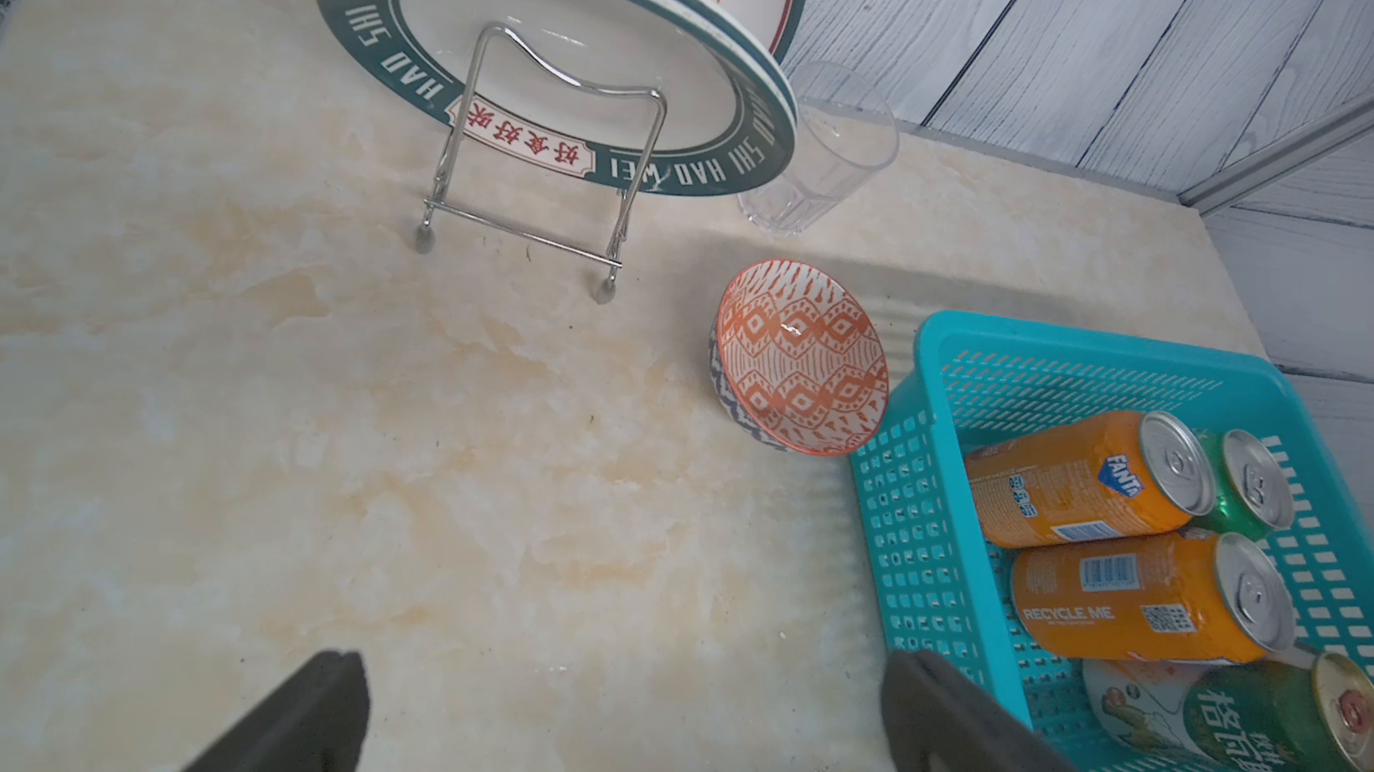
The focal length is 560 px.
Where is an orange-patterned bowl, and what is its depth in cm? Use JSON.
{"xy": [798, 357], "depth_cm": 37.4}
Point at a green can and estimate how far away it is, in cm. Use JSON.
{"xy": [1251, 511], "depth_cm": 31.1}
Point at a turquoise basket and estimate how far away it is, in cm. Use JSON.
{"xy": [1004, 378], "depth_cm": 35.2}
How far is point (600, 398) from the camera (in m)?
0.33
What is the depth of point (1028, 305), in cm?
50.2
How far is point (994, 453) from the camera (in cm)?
37.1
